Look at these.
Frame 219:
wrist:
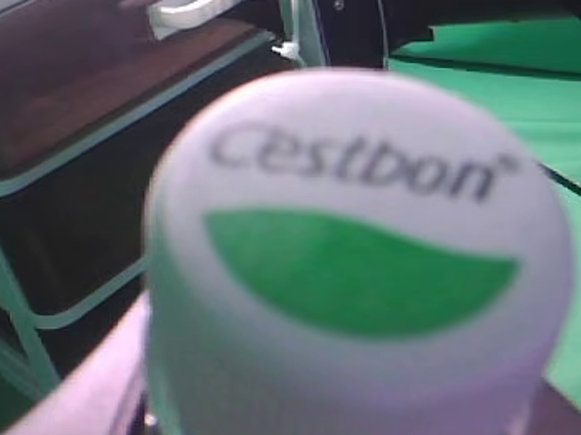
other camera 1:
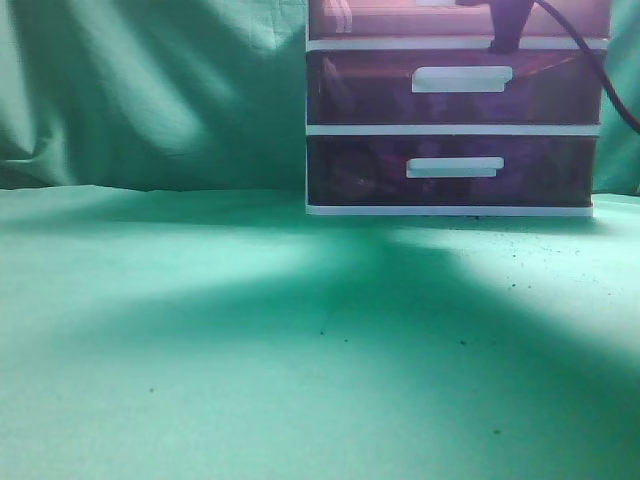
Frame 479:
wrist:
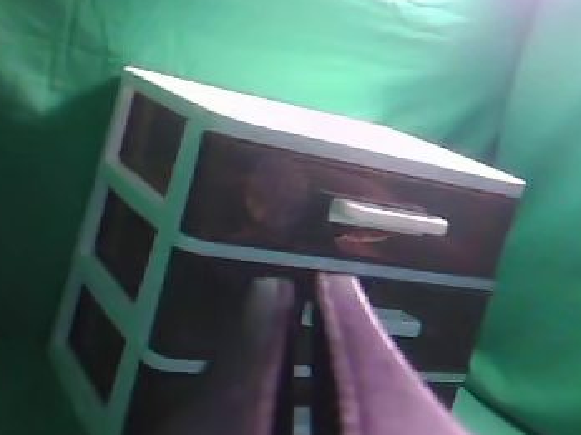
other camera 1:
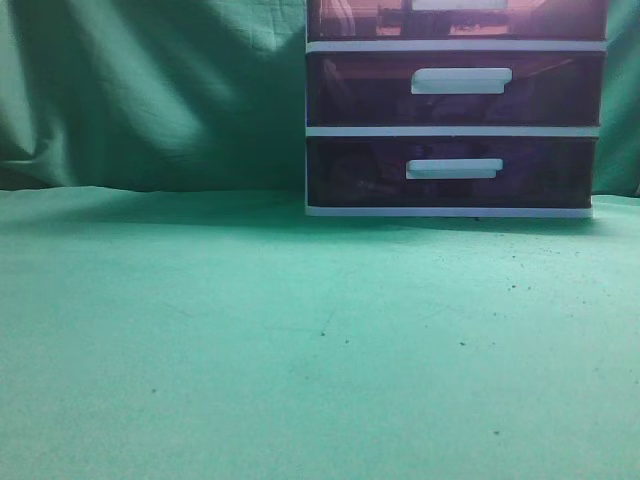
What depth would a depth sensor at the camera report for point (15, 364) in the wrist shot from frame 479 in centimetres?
about 76.6 cm
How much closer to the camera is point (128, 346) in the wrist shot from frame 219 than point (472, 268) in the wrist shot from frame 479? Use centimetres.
66.9 cm
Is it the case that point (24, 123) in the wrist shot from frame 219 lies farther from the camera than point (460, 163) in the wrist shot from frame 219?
yes
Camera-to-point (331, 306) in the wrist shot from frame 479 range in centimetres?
about 10.6 cm
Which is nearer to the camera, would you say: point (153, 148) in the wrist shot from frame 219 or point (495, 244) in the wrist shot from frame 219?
point (495, 244) in the wrist shot from frame 219
